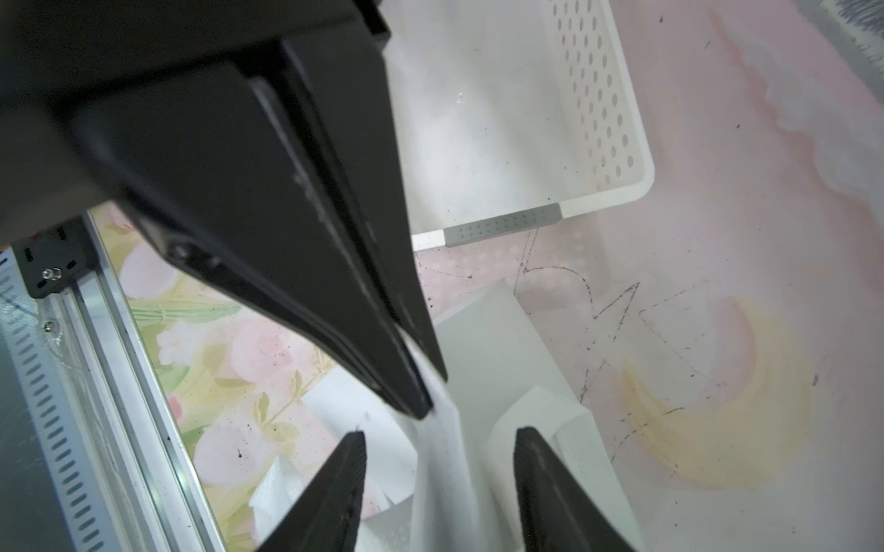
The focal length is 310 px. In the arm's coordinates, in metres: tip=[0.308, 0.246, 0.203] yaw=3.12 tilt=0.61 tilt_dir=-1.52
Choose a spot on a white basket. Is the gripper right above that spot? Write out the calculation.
White basket: pixel (520, 131)
Spot straight below the gripper: (449, 360)
Error right in the image ≈ 0.069 m
Error up in the image ≈ 0.204 m
Image right, in the arm's axes = (cos(yaw), sin(yaw)) = (cos(3.12), sin(3.12)) = (-1.000, 0.022)
Image up, in the arm's axes = (-sin(yaw), cos(yaw)) = (-0.022, -1.000)
Move = error right × image right + error up × image up = 0.069 × (-1.000, 0.022) + 0.204 × (-0.022, -1.000) = (-0.073, -0.202) m
Goal = tip + move = (0.308, 0.246) + (-0.073, -0.202) = (0.235, 0.044) m
Length of the move = √((-0.073)² + (-0.202)²) = 0.215 m
Lined up (within 0.02 m)? 0.215 ≥ 0.02, so no
